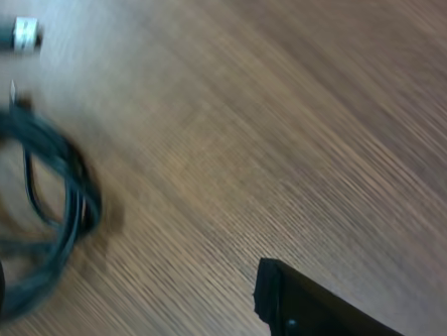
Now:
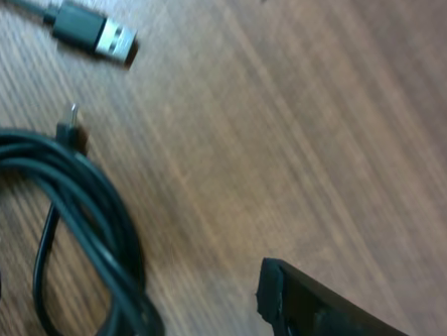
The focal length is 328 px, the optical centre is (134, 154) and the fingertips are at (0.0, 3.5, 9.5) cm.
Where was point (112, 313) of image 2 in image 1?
[66, 190]
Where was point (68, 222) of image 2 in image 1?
[35, 153]
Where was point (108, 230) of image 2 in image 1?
[53, 146]
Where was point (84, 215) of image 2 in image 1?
[41, 147]
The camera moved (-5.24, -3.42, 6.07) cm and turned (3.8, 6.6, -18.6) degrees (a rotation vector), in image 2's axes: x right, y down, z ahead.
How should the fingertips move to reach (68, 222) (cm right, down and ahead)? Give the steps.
Match in image 1: (35, 153)
Lens distortion: small
Without the rotation = (35, 153) rotated by (-3.8, -6.6, 18.6) degrees = (-5, 136)
Shift in y = 136 - 222 = -86 px
Pixels from centre = 136 - 154 = -18 px
Depth = (focal length * move down - pixels from centre * move ahead) / shift = (328 * (-3.42) - (-18) * 6.07) / (-86) = (-1121.76 - (-109.26)) / (-86) = -1012.5 / (-86) = 11.8 cm
Right of the camera = (x - centre x) * depth / focal length = (68 - 134) * 11.8 / 328 = -2.4 cm
Down from the camera = (y - centre y) * depth / focal length = (222 - 154) * 11.8 / 328 = 2.4 cm
From the fingertips = (right, down, depth) - fingertips = (-2.4, 2.4, 11.8) - (0.0, 3.5, 9.5) = (-2.4, -1.1, 2.3) cm
Between the fingers? no
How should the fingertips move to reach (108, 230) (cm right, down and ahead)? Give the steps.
Match in image 1: (53, 146)
Lens distortion: small
Without the rotation = (53, 146) rotated by (-3.8, -6.6, 18.6) degrees = (16, 135)
Shift in y = 135 - 230 = -95 px
Pixels from centre = 135 - 154 = -19 px
Depth = (focal length * move down - pixels from centre * move ahead) / shift = (328 * (-3.42) - (-19) * 6.07) / (-95) = (-1121.76 - (-115.33)) / (-95) = -1006.43 / (-95) = 10.6 cm
Right of the camera = (x - centre x) * depth / focal length = (108 - 134) * 10.6 / 328 = -0.8 cm
Down from the camera = (y - centre y) * depth / focal length = (230 - 154) * 10.6 / 328 = 2.5 cm
From the fingertips = (right, down, depth) - fingertips = (-0.8, 2.5, 10.6) - (0.0, 3.5, 9.5) = (-0.8, -1.0, 1.1) cm
Between the fingers? maybe
